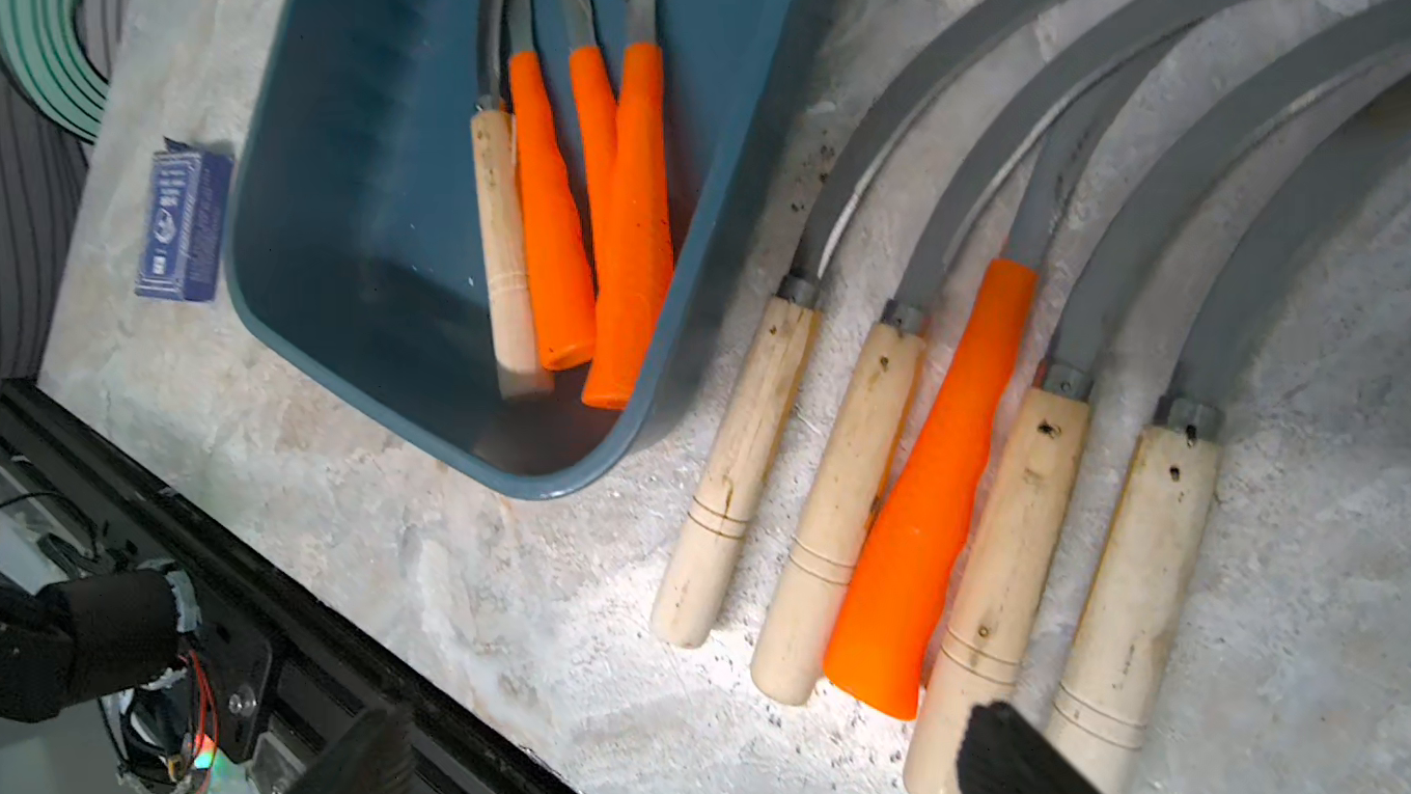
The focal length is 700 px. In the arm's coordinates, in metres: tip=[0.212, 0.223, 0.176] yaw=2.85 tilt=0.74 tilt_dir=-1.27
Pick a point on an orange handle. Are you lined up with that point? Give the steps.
Orange handle: pixel (930, 508)
Where the gripper would land if it went straight down: (884, 573)
Error right in the picture ≈ 0.015 m
Error up in the picture ≈ 0.021 m
Picture right, in the arm's axes = (cos(yaw), sin(yaw)) = (cos(2.85), sin(2.85)) = (-0.958, 0.287)
Picture up, in the arm's axes = (-sin(yaw), cos(yaw)) = (-0.287, -0.958)
Move = error right · picture right + error up · picture up = 0.015 · (-0.958, 0.287) + 0.021 · (-0.287, -0.958) = (-0.020, -0.016) m
Target = tip + move = (0.212, 0.223) + (-0.020, -0.016) = (0.192, 0.207) m
Distance to move = √((-0.020)² + (-0.016)²) = 0.026 m
Lined up (within 0.02 m)? 0.026 ≥ 0.02, so no
